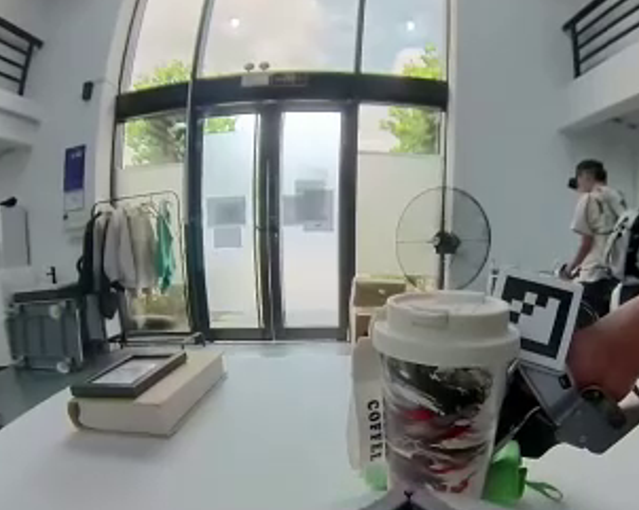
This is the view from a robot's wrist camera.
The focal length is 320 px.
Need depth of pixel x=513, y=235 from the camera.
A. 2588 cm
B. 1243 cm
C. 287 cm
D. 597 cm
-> C
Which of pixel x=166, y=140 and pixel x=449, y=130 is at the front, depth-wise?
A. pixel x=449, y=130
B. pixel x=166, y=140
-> A
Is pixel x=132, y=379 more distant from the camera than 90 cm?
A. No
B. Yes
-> A
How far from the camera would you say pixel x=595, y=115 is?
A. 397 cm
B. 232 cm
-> B
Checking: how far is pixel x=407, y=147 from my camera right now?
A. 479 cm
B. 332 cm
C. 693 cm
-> B
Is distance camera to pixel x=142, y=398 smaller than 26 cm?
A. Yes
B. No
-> B
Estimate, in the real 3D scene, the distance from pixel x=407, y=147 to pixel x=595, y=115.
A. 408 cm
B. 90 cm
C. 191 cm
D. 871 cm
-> C
